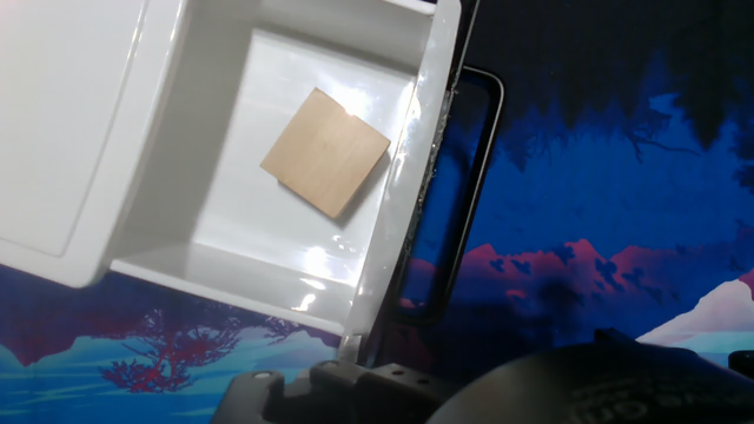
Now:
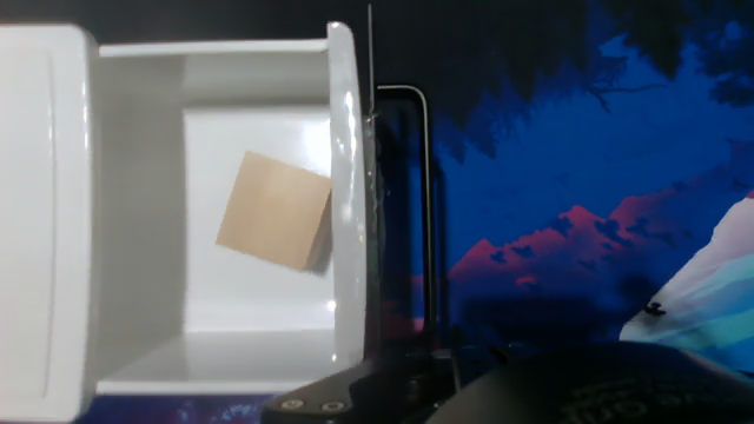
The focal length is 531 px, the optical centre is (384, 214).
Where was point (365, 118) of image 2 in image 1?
[447, 92]
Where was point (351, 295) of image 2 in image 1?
[384, 253]
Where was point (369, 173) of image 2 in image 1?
[433, 145]
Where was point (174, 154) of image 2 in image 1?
[234, 70]
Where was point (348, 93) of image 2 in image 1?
[440, 62]
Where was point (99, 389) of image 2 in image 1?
[113, 266]
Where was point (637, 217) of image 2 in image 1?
[635, 266]
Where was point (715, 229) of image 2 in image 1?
[701, 299]
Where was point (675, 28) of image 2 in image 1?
[724, 104]
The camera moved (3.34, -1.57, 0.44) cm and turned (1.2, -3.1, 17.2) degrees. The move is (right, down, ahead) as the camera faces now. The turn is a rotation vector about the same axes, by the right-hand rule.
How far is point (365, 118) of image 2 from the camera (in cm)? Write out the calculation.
In image 1: (447, 92)
Lens distortion: small
Without the rotation = (447, 92) rotated by (-1.2, 3.1, -17.2) degrees = (438, 85)
Parallax in x = 438 − 365 = 73 px
Pixels from centre = 438 − 384 = 54 px
Depth = (focal length × move right − pixels from centre × move ahead) ÷ parallax = (531 × 3.34 − 54 × 0.44) ÷ 73 = (1773.54 − 23.76) ÷ 73 = 1749.78 ÷ 73 = 24.0 cm
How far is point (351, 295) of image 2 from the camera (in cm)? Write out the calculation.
In image 1: (384, 253)
Lens distortion: small
Without the rotation = (384, 253) rotated by (-1.2, 3.1, -17.2) degrees = (426, 258)
Parallax in x = 426 − 351 = 75 px
Pixels from centre = 426 − 384 = 42 px
Depth = (focal length × move right − pixels from centre × move ahead) ÷ parallax = (531 × 3.34 − 42 × 0.44) ÷ 75 = (1773.54 − 18.48) ÷ 75 = 1755.06 ÷ 75 = 23.4 cm
